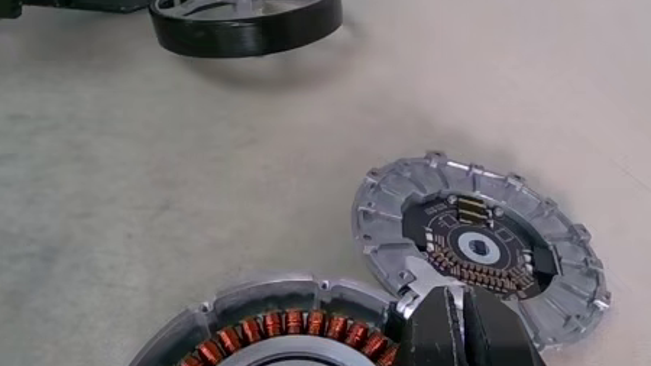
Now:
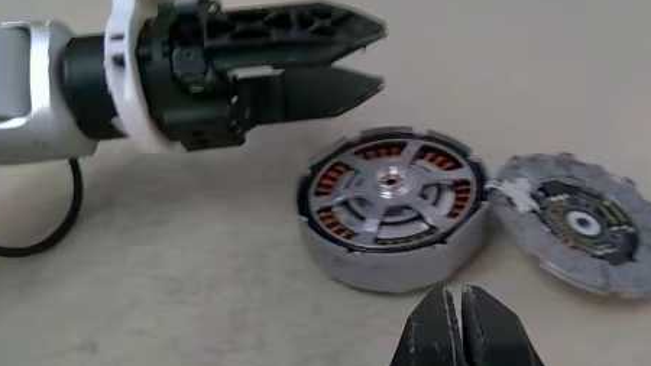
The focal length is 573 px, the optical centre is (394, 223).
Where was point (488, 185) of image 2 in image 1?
moved
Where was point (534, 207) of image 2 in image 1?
moved
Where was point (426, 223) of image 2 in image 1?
moved
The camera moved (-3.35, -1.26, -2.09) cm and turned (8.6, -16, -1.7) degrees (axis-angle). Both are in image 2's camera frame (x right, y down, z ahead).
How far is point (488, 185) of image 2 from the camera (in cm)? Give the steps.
In image 1: it moved, so can't triangulate
Depth by eye ≈ 25.3 cm
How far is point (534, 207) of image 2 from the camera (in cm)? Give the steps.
In image 1: it moved, so can't triangulate
Depth by eye ≈ 24.9 cm
